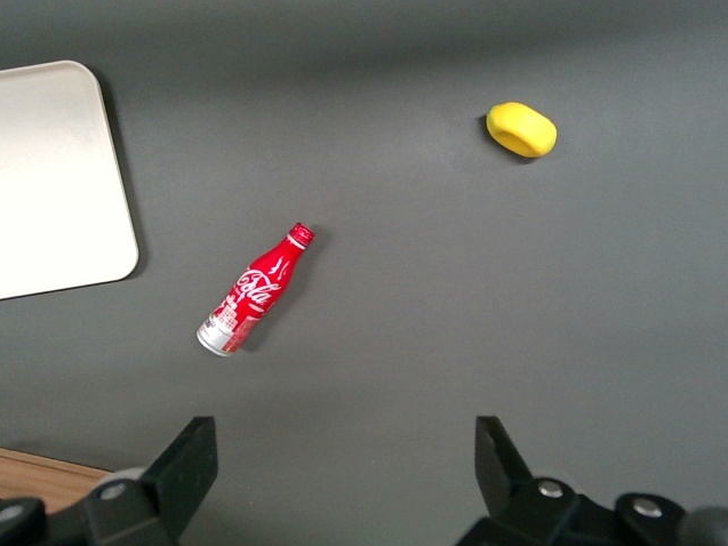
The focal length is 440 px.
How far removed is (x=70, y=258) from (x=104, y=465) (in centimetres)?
27.8

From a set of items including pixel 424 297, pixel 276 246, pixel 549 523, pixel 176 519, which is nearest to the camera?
pixel 549 523

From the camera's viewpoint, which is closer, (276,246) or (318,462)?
(276,246)

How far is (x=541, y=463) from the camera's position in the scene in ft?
1.940

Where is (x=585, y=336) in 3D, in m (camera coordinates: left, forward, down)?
(-0.293, 0.575, 0.084)

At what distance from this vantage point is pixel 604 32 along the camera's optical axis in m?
0.537

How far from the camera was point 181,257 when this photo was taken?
22.23 inches

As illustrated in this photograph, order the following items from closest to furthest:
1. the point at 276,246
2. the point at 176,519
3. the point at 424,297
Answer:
the point at 176,519 < the point at 276,246 < the point at 424,297

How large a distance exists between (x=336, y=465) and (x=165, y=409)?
0.240 m

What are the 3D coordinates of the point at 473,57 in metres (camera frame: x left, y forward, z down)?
(-0.135, 0.539, -0.266)

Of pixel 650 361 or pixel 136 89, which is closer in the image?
pixel 136 89

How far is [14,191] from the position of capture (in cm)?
55.3

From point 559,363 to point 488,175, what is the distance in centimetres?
26.6

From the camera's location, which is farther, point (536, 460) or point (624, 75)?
point (536, 460)

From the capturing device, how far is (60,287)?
56.4 centimetres

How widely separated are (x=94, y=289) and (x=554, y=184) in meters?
0.605

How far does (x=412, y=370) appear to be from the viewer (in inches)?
22.81

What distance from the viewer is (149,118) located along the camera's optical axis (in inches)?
21.47

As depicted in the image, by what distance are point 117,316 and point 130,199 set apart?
0.503 feet

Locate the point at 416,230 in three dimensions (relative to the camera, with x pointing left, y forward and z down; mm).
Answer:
(-67, 561, -55)

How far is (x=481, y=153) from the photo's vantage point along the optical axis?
0.551 meters

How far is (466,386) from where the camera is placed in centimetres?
58.2

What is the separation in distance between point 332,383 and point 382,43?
1.424 feet
